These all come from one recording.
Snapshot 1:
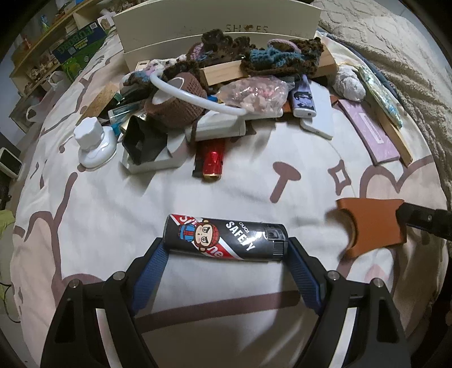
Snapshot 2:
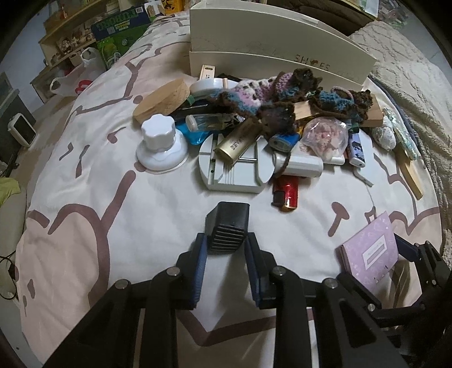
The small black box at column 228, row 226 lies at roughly 4.3 inches from the camera.
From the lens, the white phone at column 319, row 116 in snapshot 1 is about 5.7 inches away.
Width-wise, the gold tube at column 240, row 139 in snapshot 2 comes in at 0.8 inches.
